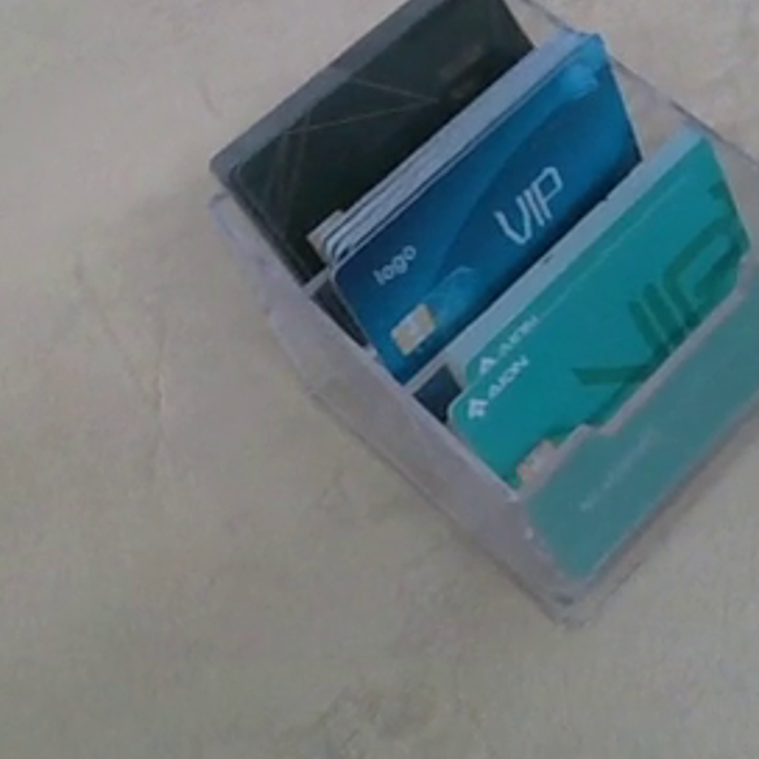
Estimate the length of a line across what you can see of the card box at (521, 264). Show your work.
True span ≈ 13.4 cm
Endpoints: (313, 76), (725, 448)
Span in the image = √((725 - 313)² + (448 - 76)²) = 555 px
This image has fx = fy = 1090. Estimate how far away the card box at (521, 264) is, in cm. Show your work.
Depth = focal length · true span / span in the image = 1090 · 13.4 / 555 = 26.3 cm
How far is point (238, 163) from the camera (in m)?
0.257
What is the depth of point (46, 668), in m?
0.271
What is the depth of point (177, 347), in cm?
31.9
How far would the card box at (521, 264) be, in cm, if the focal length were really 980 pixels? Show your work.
Depth = focal length · true span / span in the image = 980 · 13.4 / 555 = 23.7 cm
